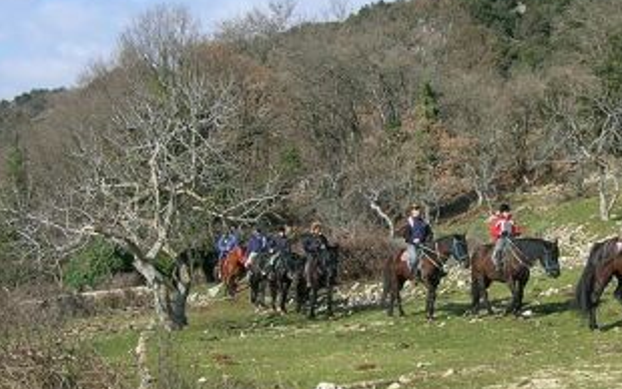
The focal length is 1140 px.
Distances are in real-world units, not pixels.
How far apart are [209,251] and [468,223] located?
11.2 metres

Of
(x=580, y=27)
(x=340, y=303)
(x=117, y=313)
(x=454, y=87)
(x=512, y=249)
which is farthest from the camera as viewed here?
(x=580, y=27)

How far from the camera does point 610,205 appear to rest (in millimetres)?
37105

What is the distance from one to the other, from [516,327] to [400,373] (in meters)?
4.21

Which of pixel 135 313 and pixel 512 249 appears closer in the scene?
pixel 512 249

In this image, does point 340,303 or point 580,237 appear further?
point 580,237

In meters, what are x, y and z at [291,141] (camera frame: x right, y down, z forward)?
(-0.86, -2.46, 53.15)

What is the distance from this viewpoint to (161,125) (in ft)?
96.2

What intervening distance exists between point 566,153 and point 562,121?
136 centimetres

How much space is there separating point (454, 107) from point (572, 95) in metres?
7.50

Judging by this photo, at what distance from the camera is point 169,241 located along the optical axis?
87.2ft

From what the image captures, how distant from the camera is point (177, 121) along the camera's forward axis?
26.8 m

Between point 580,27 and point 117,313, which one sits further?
point 580,27

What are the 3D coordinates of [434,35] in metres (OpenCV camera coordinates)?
(7.11, -9.21, 65.56)

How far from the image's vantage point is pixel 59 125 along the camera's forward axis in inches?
2375

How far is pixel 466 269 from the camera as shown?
94.5ft

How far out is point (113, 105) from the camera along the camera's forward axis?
164 feet

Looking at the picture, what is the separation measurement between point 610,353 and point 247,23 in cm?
5111

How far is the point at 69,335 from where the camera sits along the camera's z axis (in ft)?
42.0

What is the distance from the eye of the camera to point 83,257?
4115 cm

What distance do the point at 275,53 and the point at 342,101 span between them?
18.8 ft

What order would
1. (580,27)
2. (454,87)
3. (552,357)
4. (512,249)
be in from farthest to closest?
(580,27) → (454,87) → (512,249) → (552,357)

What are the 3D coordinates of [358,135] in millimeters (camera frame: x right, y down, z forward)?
(2283, -2854, 55143)
